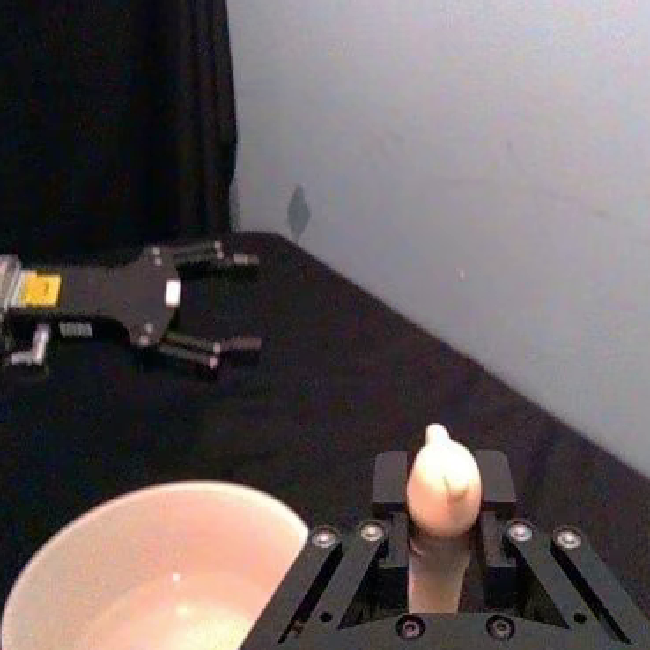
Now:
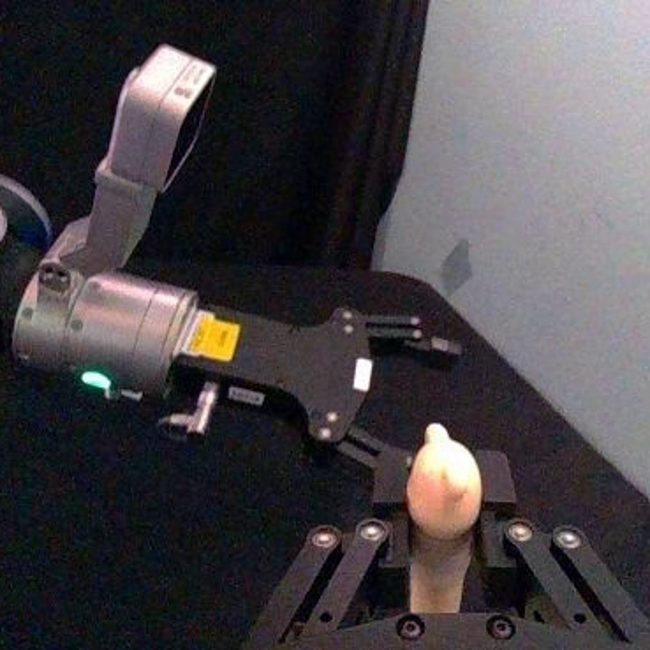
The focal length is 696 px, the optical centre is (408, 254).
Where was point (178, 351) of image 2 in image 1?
[8, 305]
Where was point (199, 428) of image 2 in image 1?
[37, 361]
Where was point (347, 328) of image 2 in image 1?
[157, 261]
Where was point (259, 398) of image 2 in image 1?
[88, 328]
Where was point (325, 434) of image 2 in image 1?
[144, 341]
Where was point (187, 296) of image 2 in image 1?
[6, 260]
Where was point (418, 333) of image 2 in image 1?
[221, 254]
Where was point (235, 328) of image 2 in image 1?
[56, 278]
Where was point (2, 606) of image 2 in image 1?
out of view
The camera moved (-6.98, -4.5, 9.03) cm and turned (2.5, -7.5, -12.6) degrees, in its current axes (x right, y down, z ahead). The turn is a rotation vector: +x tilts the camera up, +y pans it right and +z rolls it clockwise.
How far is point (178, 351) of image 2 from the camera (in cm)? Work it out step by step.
Same point in image 1: (8, 305)
Lens distortion: small
Corrected for the turn = (8, 305) rotated by (-2.5, 7.5, 12.6) degrees = (116, 258)
Shift in y = 258 - 351 = -93 px
Pixels from centre = 258 - 254 = 4 px
Depth = (focal length · move down - pixels from centre · move ahead) / shift = (696 · (-4.5) - 4 · 9.03) / (-93) = (-3132 - 36.12) / (-93) = -3168.12 / (-93) = 34.1 cm
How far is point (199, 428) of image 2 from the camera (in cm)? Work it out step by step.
Same point in image 1: (37, 361)
Lens distortion: small
Corrected for the turn = (37, 361) rotated by (-2.5, 7.5, 12.6) degrees = (128, 315)
Shift in y = 315 - 428 = -113 px
Pixels from centre = 315 - 254 = 61 px
Depth = (focal length · move down - pixels from centre · move ahead) / shift = (696 · (-4.5) - 61 · 9.03) / (-113) = (-3132 - 550.83) / (-113) = -3682.83 / (-113) = 32.6 cm
